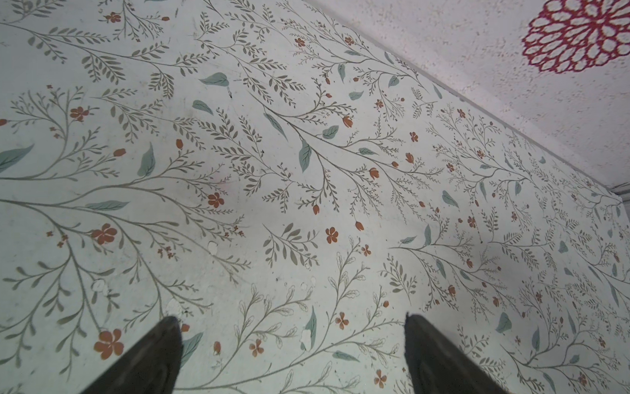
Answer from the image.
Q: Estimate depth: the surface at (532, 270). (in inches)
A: 16.6 in
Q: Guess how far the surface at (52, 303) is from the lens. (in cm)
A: 17.1 cm
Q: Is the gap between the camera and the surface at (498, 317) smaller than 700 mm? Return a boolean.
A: true
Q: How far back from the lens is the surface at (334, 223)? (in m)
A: 0.292 m
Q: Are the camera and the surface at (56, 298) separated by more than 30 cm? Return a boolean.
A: false
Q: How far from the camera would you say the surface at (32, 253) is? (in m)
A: 0.173 m
